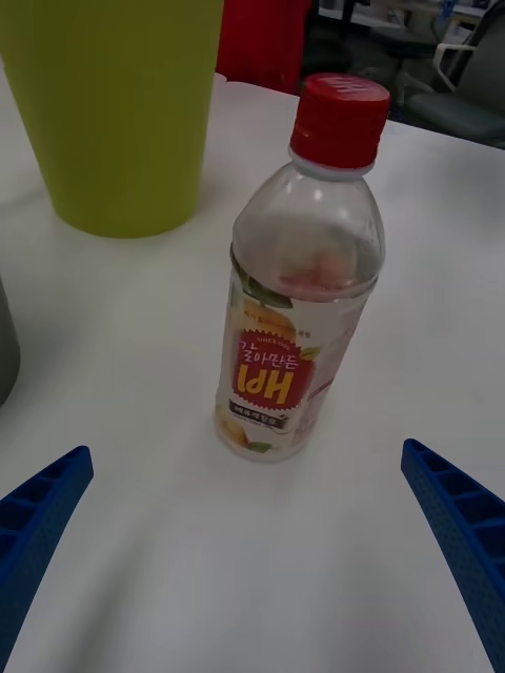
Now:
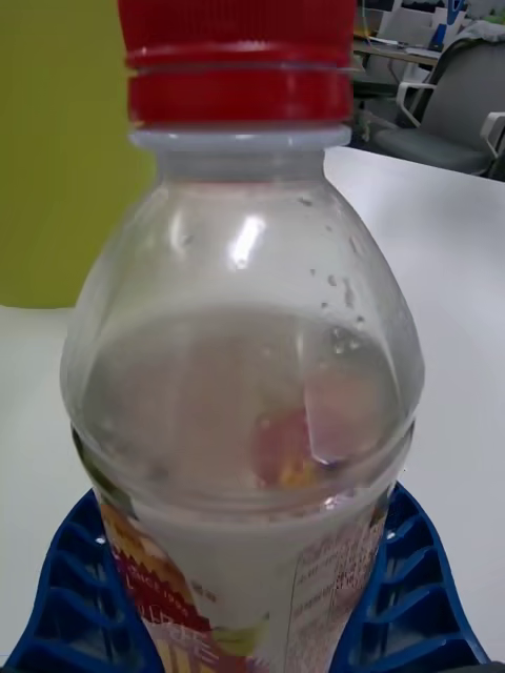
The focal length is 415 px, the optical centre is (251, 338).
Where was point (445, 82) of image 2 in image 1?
[486, 44]
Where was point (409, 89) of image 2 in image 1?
[447, 51]
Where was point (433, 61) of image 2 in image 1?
[476, 20]
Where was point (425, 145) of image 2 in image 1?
[458, 112]
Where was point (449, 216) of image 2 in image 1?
[449, 181]
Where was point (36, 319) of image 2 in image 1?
[114, 242]
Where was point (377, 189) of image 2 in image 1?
[388, 155]
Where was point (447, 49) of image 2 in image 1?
[492, 8]
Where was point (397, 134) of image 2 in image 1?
[431, 98]
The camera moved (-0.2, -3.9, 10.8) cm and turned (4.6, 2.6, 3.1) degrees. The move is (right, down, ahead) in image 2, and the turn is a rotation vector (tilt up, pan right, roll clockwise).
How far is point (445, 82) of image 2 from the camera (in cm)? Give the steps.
Same point in image 1: (486, 44)
Lens distortion: small
With the camera's turn undone = (486, 44) rotated by (-4.6, -2.6, -3.1) degrees = (437, 87)
Disparity in x = 437 − 445 = -8 px, too small to triangulate
Estimated depth ≈ 208.9 cm
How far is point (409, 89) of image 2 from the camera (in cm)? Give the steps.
Same point in image 1: (447, 51)
Lens distortion: small
With the camera's turn undone = (447, 51) rotated by (-4.6, -2.6, -3.1) degrees = (402, 94)
Disparity in x = 402 − 409 = -7 px, too small to triangulate
Estimated depth ≈ 227.9 cm
